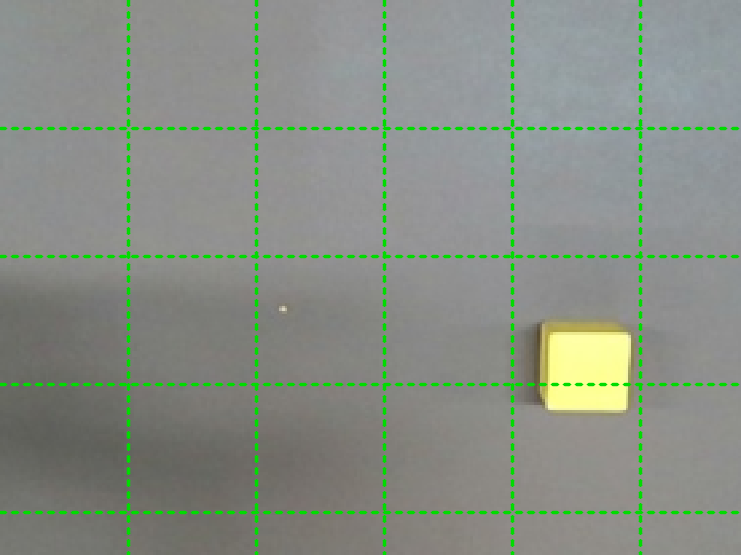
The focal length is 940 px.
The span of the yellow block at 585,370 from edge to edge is 2 inches.
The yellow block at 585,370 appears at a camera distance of 22 inches.
